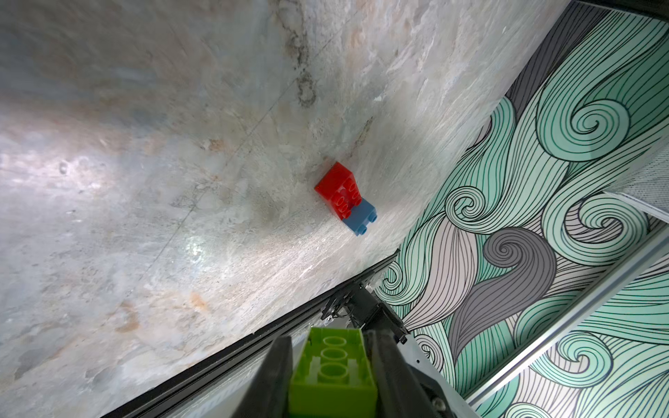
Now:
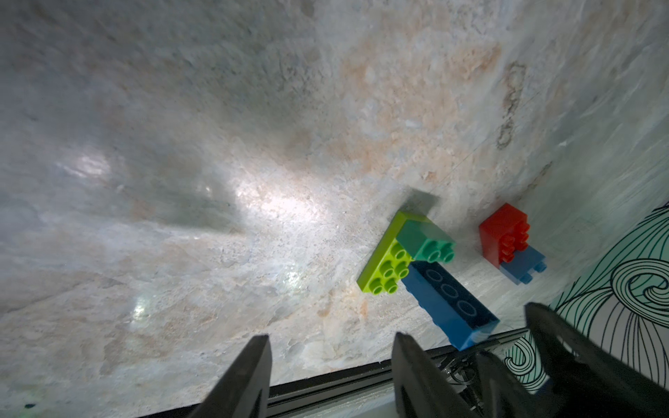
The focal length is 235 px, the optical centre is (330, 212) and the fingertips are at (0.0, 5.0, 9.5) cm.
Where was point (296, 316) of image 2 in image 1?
[74, 349]
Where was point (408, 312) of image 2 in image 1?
[265, 283]
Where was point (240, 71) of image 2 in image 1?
out of view
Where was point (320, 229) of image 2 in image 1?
[30, 243]
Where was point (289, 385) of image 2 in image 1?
[126, 406]
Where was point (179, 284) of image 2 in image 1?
out of view
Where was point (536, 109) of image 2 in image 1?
[335, 60]
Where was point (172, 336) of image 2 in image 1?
out of view
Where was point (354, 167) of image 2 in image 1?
[36, 144]
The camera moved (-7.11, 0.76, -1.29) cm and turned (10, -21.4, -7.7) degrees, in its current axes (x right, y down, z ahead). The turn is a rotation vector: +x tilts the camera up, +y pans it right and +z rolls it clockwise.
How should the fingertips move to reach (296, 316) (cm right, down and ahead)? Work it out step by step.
Match in image 1: (74, 349)
Lens distortion: small
Without the rotation = (74, 349) rotated by (-10, 21.4, 7.7) degrees = (188, 336)
Shift in x = 188 - 296 = -108 px
Pixels from centre = 188 - 330 = -142 px
Depth = (focal length * move right - pixels from centre * move ahead) / shift = (235 * (-7.11) - (-142) * (-1.29)) / (-108) = (-1670.85 - 183.18) / (-108) = -1854.03 / (-108) = 17.2 cm
Right of the camera: about -2.5 cm
Down from the camera: about 7.1 cm
Offset = (right, down, depth) - fingertips = (-2.5, 7.1, 17.2) - (0.0, 5.0, 9.5) = (-2.5, 2.1, 7.7) cm
If I closed now, would that point be between the fingertips? no
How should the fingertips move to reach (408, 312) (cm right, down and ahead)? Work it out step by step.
Match in image 1: (265, 283)
Lens distortion: small
Without the rotation = (265, 283) rotated by (-10, 21.4, 7.7) degrees = (341, 323)
Shift in x = 341 - 408 = -67 px
Pixels from centre = 341 - 330 = 11 px
Depth = (focal length * move right - pixels from centre * move ahead) / shift = (235 * (-7.11) - 11 * (-1.29)) / (-67) = (-1670.85 - (-14.19)) / (-67) = -1656.66 / (-67) = 24.7 cm
Right of the camera: about 8.2 cm
Down from the camera: about 9.9 cm
Offset = (right, down, depth) - fingertips = (8.2, 9.9, 24.7) - (0.0, 5.0, 9.5) = (8.2, 4.9, 15.2) cm
If I closed now, would that point be between the fingertips? no
